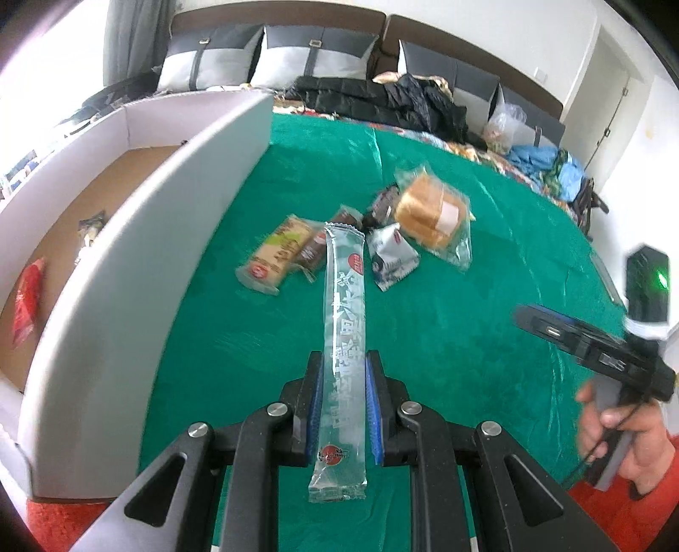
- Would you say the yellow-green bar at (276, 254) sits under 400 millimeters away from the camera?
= Yes.
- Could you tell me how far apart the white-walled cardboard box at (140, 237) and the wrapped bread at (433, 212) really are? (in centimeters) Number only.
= 26.4
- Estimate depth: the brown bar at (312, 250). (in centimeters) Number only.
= 22.7
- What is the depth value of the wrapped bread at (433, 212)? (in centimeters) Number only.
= 26.0
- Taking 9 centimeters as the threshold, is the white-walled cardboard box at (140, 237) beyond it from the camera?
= Yes.
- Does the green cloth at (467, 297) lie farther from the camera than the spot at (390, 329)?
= Yes.
